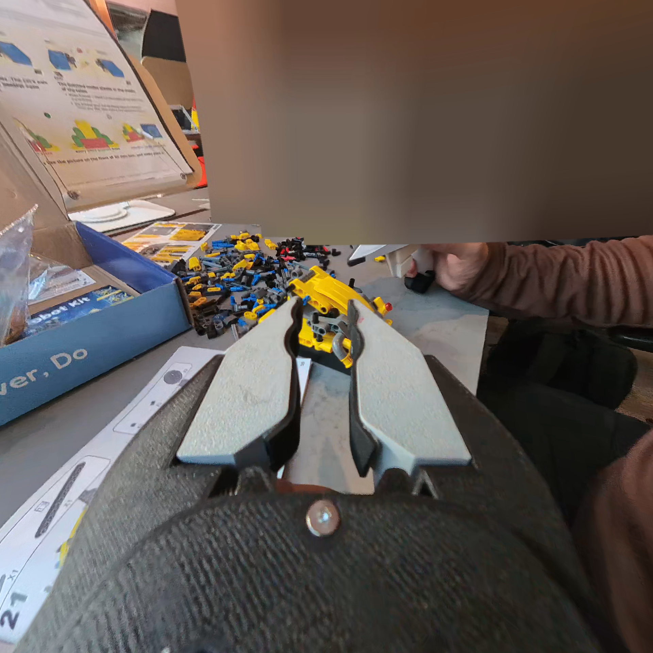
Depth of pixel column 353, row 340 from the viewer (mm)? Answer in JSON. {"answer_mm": 108}
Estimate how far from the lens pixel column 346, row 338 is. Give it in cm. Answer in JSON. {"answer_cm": 21.8}
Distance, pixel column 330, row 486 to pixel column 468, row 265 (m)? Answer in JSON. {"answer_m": 0.254}
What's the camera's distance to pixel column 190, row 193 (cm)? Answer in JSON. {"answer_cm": 71.7}
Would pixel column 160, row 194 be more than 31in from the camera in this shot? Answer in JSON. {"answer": false}
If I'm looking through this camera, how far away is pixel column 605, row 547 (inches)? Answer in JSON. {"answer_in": 8.1}
